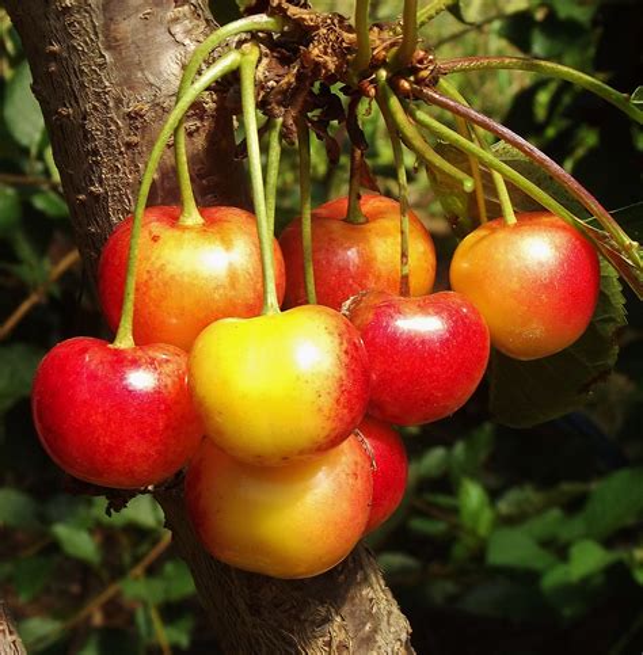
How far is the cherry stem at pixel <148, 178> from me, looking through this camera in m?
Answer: 0.23m
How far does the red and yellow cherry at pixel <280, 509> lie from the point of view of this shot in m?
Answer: 0.23m
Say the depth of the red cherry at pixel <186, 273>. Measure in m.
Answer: 0.23m
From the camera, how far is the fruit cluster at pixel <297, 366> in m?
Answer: 0.22m
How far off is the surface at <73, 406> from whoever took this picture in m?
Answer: 0.22m
